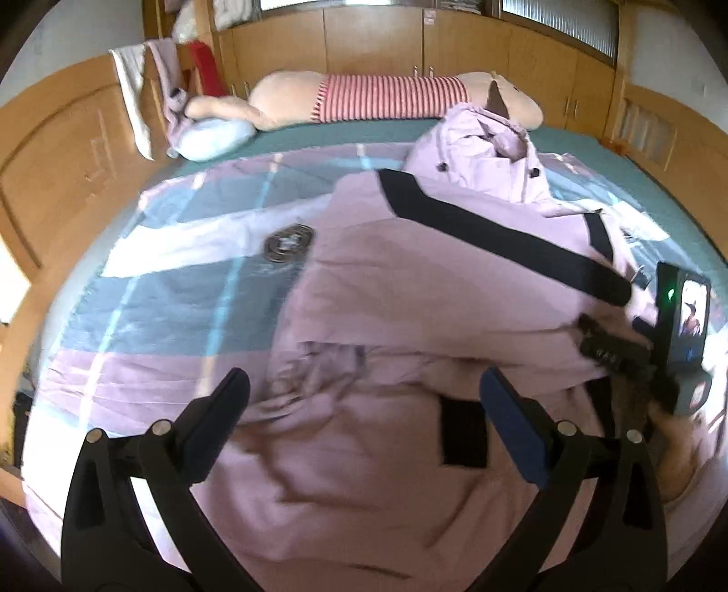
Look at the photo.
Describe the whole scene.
A bed with a wooden frame is seen from above its foot, with clothing spread across a patterned bedspread. A long plush toy lies near the headboard, and wooden cupboards stand behind it. Black gripper jaws show at the bottom, and a hand holding a dark device is at the right.
From the camera, how far is the pale blue pillow at pixel (209, 137) (mm)? Just the number.
657
I'd like to know the distance between the pale blue pillow at pixel (209, 137) and the striped plush toy at pixel (364, 98). I need it in mm. Just the number.
528
Next: the large pink jacket at pixel (409, 291) or the patterned bedspread at pixel (182, 255), which is closer to the camera?
large pink jacket
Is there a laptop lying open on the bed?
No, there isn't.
Camera-to-point at (565, 390) range (mm)? Just the number.
205
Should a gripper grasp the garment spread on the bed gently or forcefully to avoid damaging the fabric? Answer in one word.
Gently
